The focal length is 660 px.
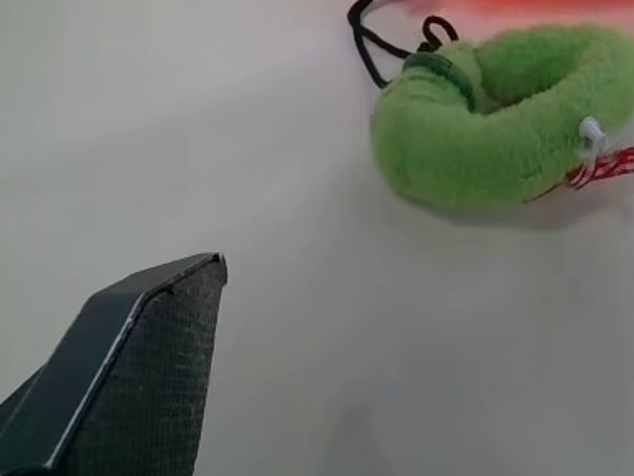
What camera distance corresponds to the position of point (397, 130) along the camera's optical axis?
16.2cm

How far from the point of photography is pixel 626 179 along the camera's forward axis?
6.78 inches

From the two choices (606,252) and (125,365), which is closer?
(125,365)

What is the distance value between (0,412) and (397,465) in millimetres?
79

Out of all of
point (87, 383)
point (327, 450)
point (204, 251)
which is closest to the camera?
point (87, 383)

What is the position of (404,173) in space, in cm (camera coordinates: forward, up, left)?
(16.5, 1.6, -2.2)

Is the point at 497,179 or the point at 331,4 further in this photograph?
the point at 331,4

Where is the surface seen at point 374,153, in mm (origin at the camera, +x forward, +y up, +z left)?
(173, 22, -15)

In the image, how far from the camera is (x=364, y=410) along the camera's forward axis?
13.2cm

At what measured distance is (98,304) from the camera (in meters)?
0.077

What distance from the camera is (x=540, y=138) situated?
15.2cm

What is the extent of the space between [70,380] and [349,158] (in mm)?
134

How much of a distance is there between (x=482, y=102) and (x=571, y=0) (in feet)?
0.255

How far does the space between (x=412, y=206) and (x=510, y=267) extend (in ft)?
0.106

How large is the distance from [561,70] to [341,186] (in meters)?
0.068

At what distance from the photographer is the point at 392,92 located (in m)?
0.171

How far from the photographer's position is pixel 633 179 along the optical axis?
17.2 centimetres

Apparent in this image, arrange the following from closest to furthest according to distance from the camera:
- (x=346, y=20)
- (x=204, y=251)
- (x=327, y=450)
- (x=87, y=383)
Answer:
(x=87, y=383) < (x=327, y=450) < (x=204, y=251) < (x=346, y=20)

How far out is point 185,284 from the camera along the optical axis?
3.44 inches

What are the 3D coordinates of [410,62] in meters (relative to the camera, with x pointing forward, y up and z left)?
(0.178, 0.048, -0.026)

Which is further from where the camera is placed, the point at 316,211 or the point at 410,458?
the point at 316,211

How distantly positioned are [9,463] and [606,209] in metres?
0.151

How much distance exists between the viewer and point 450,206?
16.7 centimetres
